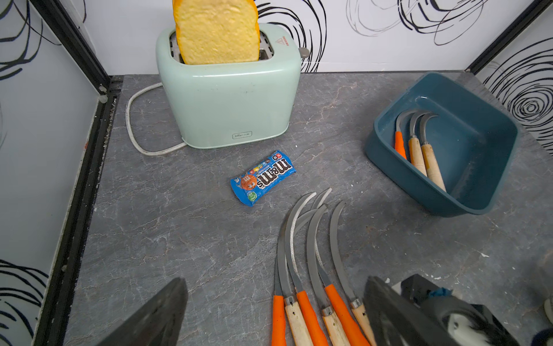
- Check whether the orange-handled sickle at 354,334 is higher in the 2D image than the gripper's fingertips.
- No.
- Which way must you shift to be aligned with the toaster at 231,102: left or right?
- Left.
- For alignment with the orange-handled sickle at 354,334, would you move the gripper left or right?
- Right.
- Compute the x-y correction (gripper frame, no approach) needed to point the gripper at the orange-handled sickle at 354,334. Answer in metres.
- 0.113 metres to the right, 0.224 metres down.
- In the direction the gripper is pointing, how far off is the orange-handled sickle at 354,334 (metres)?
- About 0.086 metres.
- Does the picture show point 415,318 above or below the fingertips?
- Below.
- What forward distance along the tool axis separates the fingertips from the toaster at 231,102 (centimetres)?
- About 25.8 centimetres.
